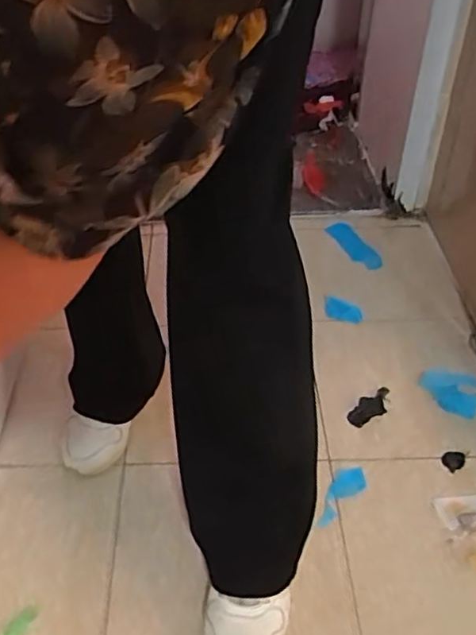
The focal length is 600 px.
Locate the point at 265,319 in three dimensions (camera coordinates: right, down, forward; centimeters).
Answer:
(2.5, 0.1, 57.1)

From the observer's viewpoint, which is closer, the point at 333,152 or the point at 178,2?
the point at 178,2

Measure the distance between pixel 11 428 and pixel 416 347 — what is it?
2.238 ft

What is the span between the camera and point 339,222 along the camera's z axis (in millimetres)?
1370

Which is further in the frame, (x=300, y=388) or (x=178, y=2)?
(x=300, y=388)

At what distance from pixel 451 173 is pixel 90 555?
1.026 m

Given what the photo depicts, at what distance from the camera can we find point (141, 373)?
3.186ft

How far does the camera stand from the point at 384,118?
1404 mm

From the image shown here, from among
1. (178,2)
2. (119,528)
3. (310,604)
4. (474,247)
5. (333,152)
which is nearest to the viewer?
(178,2)

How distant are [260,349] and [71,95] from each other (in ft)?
1.311

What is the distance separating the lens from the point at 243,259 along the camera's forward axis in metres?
0.564

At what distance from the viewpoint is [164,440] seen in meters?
0.906

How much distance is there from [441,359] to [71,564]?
65.9cm

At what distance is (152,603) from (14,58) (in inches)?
27.03

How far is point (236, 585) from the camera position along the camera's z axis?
2.188 feet

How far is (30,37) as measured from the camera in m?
0.203

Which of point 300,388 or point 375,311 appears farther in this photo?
point 375,311

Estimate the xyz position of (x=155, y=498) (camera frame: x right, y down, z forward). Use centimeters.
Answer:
(-11.7, 25.6, 85.3)

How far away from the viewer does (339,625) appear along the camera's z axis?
71.4cm

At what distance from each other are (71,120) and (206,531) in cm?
55.3

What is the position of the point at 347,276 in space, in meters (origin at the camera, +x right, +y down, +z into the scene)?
(0.217, -0.083, 1.225)

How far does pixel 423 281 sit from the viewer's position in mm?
1234

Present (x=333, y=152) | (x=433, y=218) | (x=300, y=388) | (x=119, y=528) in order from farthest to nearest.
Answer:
(x=333, y=152) > (x=433, y=218) > (x=119, y=528) > (x=300, y=388)
